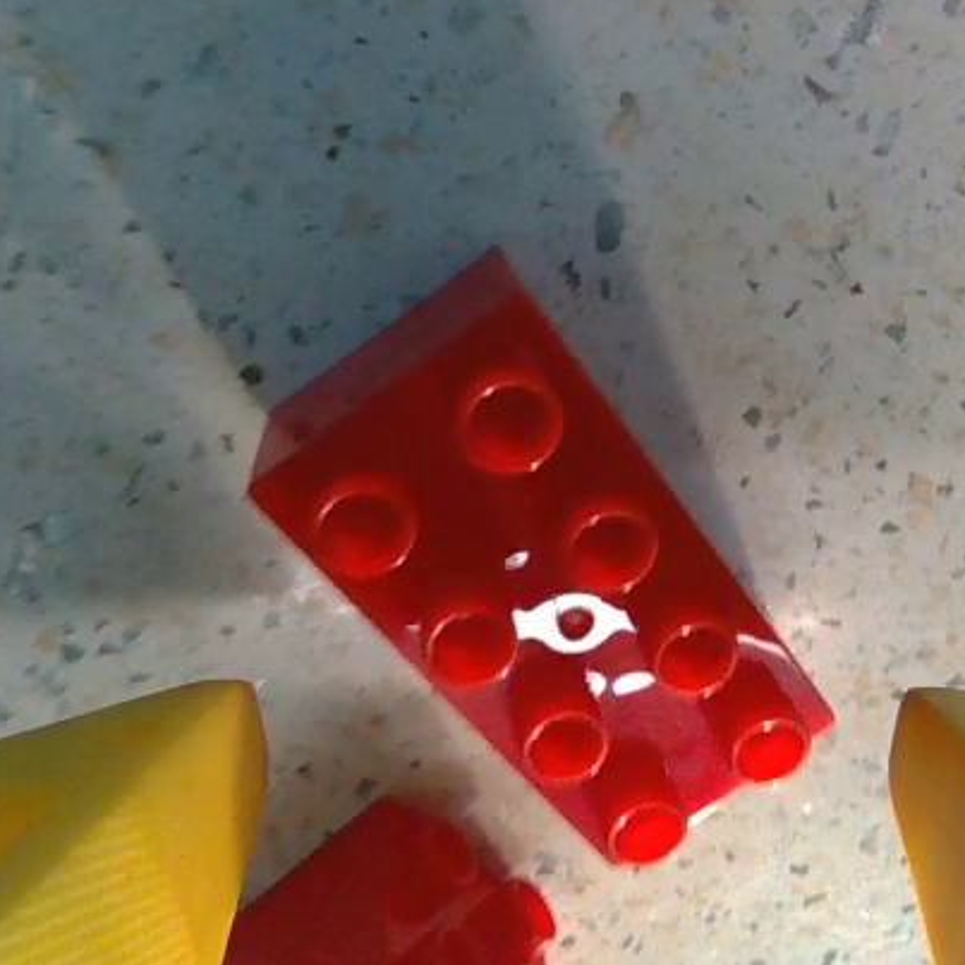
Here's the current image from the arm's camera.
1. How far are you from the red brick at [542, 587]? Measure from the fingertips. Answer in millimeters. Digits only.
16
